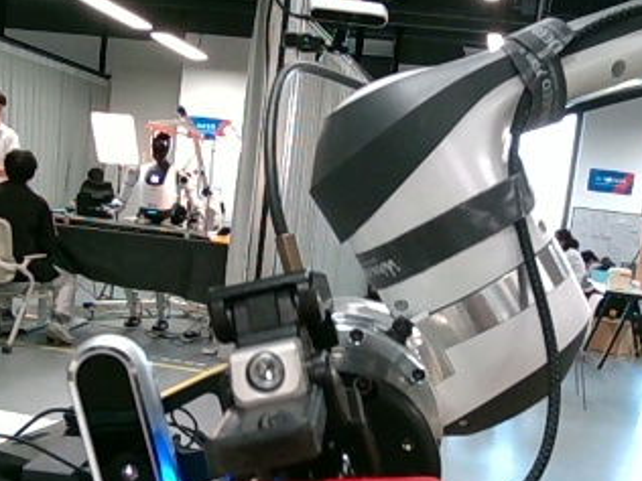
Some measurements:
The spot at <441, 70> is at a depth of 40.5 cm.
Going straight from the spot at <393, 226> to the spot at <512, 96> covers 9.2 cm.
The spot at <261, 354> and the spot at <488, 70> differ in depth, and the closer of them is the spot at <261, 354>.
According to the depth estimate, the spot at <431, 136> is 39.2 cm from the camera.
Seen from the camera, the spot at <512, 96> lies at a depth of 40.6 cm.
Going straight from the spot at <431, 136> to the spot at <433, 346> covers 10.4 cm.
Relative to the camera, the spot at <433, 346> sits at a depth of 39.5 cm.
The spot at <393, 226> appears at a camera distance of 39.7 cm.
